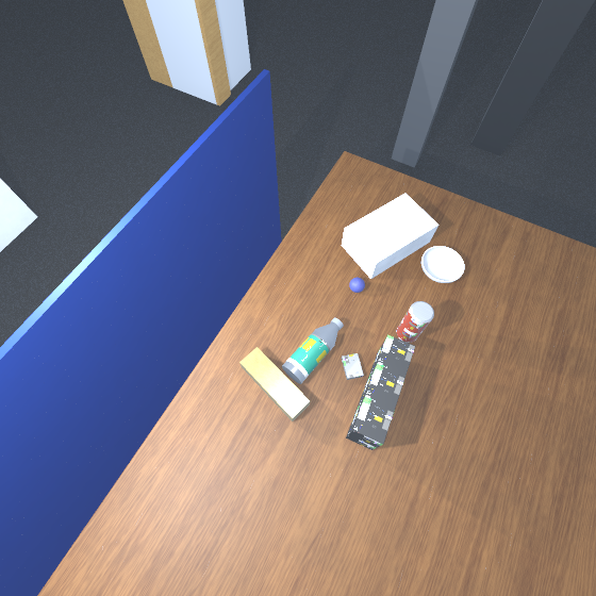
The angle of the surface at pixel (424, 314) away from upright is 89°.
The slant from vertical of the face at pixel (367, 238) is 90°.
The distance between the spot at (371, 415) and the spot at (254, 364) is 11.2 inches.
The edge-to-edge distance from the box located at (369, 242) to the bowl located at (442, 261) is 0.9 inches.
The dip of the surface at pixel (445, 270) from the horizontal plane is 1°.
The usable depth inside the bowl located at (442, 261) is 1.0 inches.
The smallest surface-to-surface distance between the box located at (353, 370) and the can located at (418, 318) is 4.5 inches.
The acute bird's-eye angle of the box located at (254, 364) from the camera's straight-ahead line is 44°.
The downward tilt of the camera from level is 63°.
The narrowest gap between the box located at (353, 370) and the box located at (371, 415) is 0.5 inches.
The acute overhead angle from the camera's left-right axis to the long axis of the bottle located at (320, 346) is 49°.
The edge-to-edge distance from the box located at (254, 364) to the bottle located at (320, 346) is 0.4 inches.
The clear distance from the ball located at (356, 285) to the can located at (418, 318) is 5.0 inches.
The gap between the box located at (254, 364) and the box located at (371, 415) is 4.0 inches.
